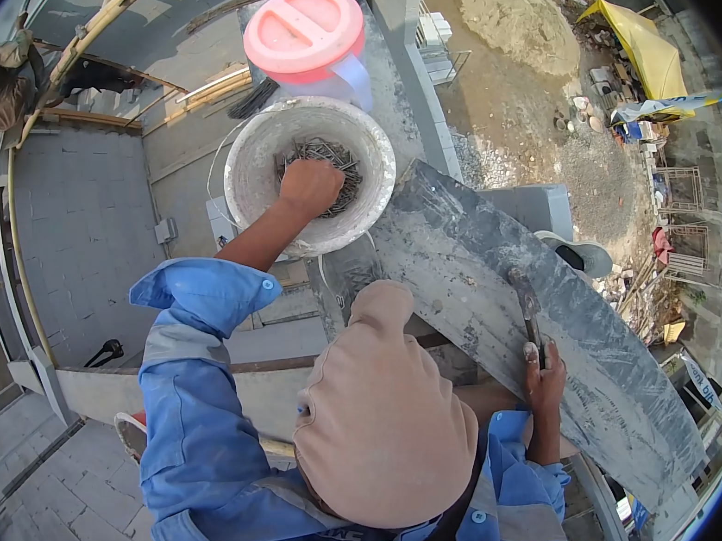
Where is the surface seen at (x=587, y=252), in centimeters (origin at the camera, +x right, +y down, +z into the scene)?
(57.0, -4.8, 54.1)

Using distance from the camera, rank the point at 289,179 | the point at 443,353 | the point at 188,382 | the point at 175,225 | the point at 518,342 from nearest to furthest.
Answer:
1. the point at 188,382
2. the point at 289,179
3. the point at 518,342
4. the point at 443,353
5. the point at 175,225

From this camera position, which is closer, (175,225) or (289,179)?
(289,179)

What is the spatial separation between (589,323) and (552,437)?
0.696ft

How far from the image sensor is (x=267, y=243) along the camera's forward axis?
14.21 inches

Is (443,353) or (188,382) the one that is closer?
(188,382)

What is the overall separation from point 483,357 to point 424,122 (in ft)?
5.00

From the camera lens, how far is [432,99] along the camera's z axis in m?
1.40

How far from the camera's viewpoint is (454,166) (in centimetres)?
150.2

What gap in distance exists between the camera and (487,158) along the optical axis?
4.68 metres

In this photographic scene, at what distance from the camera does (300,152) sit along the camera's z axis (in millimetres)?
500

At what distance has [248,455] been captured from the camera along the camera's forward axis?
0.21 meters

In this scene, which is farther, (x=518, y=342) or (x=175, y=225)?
(x=175, y=225)

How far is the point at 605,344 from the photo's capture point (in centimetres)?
36.5

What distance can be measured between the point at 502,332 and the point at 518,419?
0.16m

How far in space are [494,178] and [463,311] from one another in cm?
515.7

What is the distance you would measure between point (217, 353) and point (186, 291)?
0.08 metres

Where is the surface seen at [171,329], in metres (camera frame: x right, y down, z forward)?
(-0.203, 0.063, 0.252)

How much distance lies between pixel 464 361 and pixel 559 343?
0.21m

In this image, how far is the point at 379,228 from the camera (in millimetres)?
545

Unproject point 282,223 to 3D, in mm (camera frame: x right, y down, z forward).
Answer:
(-106, -65, 373)

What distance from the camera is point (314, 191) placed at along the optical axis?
0.40 meters

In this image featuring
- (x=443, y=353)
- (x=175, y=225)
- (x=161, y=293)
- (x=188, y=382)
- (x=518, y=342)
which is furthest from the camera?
(x=175, y=225)
